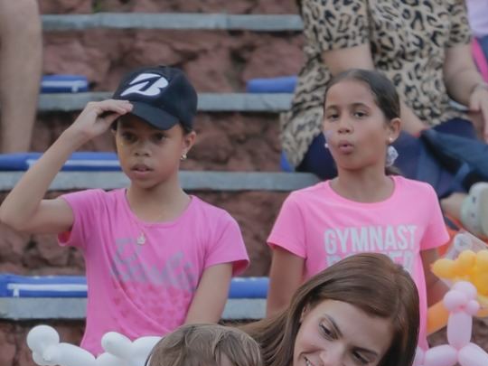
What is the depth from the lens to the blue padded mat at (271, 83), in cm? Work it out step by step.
Edges: (245, 84), (296, 84)
Actual size across the line of sight: about 19.3 cm
Size in pixels = 296 - 245 = 51 px
Focal length: about 3020 px
Depth = focal length * actual size / size in pixels = 3020 * 19.3 / 51 = 1142.9 cm
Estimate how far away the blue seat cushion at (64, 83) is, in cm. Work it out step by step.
Edges: (40, 83), (89, 83)
Actual size across the line of sight: about 17.8 cm
Size in pixels = 89 - 40 = 49 px
Depth = focal length * actual size / size in pixels = 3020 * 17.8 / 49 = 1097.1 cm
